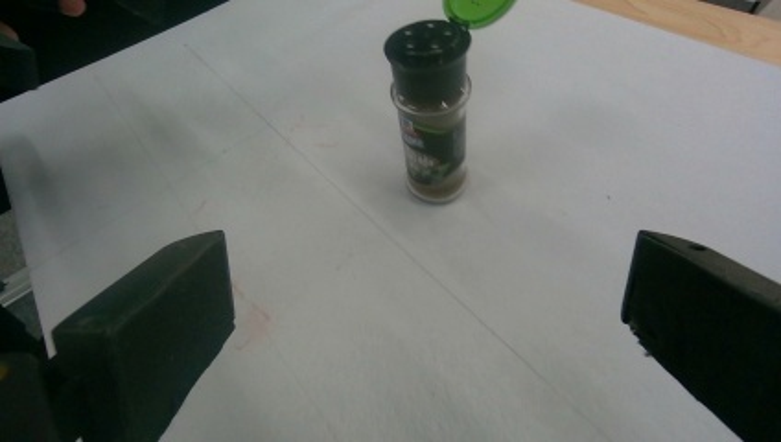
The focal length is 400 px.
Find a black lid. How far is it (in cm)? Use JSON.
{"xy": [426, 48], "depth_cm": 18.1}
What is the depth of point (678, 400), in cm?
18.0
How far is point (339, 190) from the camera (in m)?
0.280
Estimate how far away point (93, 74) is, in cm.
41.7
